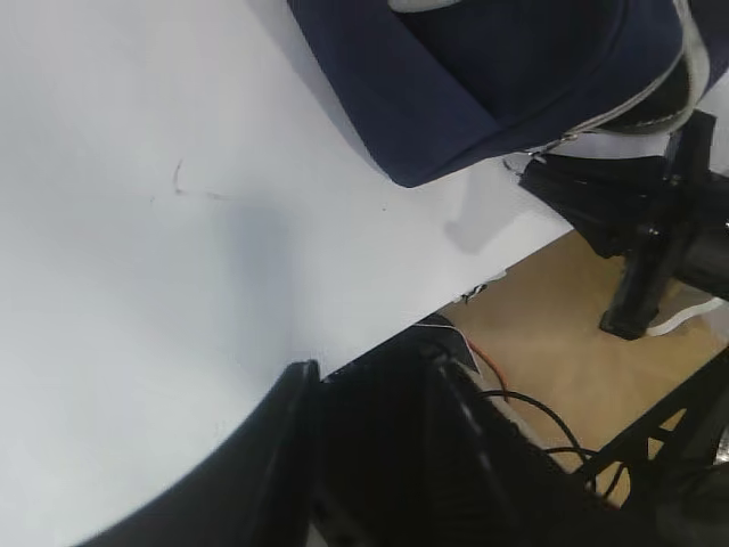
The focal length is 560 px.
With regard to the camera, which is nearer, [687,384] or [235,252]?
[235,252]

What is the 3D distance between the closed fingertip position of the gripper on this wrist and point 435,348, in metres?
0.942

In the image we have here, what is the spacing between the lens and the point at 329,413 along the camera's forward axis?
861 mm

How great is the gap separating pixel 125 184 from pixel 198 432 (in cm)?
15.6

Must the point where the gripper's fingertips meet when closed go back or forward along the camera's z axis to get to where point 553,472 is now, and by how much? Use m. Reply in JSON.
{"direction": "back", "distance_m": 0.042}

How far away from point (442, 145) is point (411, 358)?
0.747m

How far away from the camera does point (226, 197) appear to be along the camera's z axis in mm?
348

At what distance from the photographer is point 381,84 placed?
295 mm

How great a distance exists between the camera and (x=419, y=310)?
1.289 feet

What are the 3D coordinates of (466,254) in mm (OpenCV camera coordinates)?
(74, 0, 403)

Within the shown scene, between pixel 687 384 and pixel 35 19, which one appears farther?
pixel 687 384

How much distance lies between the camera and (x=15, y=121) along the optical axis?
31.1 cm

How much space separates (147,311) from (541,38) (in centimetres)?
25.7

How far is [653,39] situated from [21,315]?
331mm

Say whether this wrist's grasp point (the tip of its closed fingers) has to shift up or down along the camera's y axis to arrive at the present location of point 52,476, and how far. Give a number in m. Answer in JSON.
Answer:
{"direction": "down", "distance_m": 0.090}

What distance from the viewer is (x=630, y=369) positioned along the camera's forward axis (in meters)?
1.452

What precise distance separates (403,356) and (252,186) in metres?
0.701

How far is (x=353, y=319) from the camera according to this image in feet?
1.236

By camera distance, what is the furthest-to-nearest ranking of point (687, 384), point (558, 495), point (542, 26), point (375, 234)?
point (687, 384), point (375, 234), point (542, 26), point (558, 495)

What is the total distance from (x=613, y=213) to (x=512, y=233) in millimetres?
99

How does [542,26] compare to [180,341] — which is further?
[180,341]

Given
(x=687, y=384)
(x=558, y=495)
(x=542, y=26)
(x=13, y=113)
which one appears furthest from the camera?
(x=687, y=384)

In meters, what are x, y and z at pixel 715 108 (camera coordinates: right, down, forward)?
(0.293, -0.121, 0.471)

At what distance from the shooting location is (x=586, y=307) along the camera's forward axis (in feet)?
4.577

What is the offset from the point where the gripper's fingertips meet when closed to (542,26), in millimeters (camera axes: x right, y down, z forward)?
(63, -120, 89)

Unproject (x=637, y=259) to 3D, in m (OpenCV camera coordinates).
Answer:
(0.145, 0.002, 0.301)

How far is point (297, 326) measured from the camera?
0.364 m
